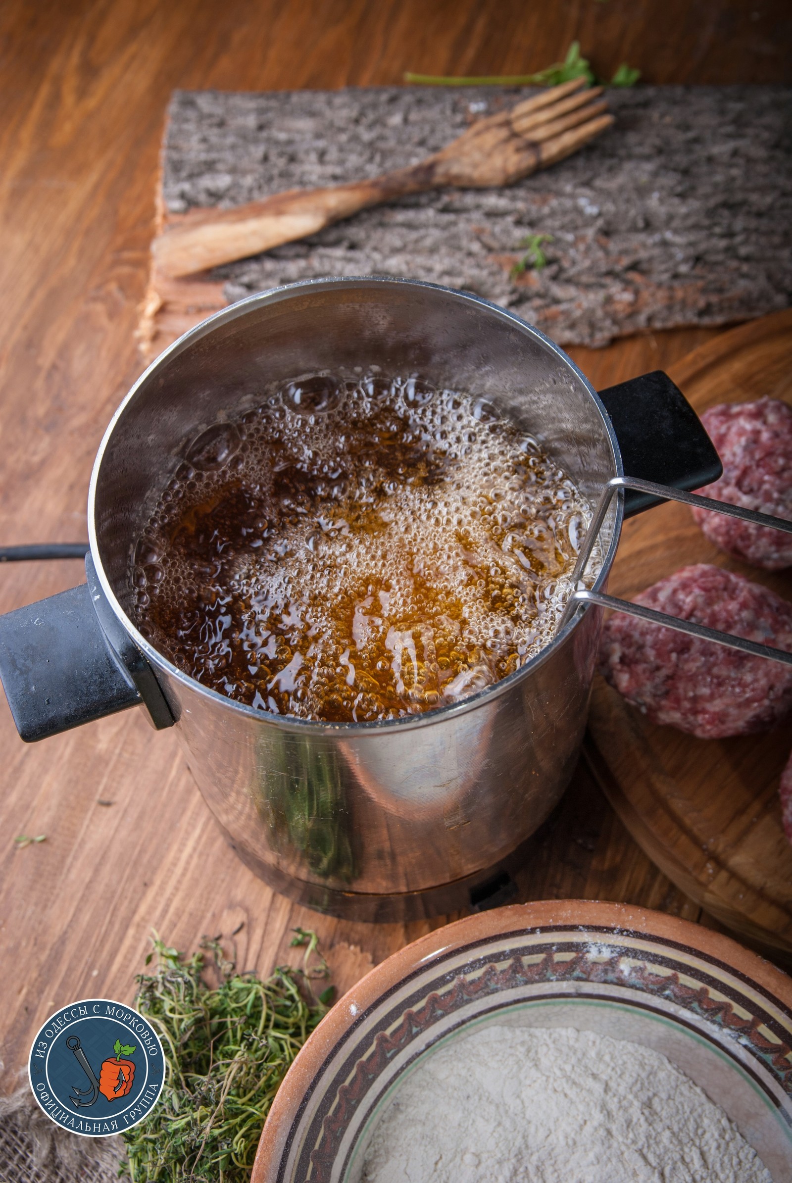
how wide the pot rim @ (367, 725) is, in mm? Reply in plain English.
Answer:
I'd put it at 172 millimeters.
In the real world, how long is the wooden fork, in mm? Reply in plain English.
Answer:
260 millimeters end to end.
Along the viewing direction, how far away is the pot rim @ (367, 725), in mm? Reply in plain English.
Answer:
I'd say 510 millimeters.
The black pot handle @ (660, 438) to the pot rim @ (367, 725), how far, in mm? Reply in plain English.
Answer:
It's about 167 millimeters.
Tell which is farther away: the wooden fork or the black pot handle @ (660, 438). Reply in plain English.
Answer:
Probably the wooden fork.
